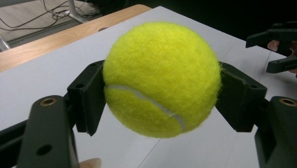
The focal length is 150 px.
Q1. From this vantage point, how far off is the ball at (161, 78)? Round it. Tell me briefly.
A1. Looks like 0.06 m.

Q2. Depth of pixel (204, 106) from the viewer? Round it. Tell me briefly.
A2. About 0.06 m.

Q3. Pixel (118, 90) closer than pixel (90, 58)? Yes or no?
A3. Yes.

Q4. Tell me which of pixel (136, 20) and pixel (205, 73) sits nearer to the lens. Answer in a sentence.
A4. The nearer one is pixel (205, 73).

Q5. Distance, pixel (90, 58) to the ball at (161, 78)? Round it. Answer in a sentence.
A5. I'd say 0.31 m.

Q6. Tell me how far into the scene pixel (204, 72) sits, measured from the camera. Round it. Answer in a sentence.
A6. Pixel (204, 72) sits about 0.06 m away.

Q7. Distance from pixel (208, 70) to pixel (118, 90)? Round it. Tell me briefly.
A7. Straight line: 0.04 m.

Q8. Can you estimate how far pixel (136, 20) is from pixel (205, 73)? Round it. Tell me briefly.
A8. About 0.46 m.

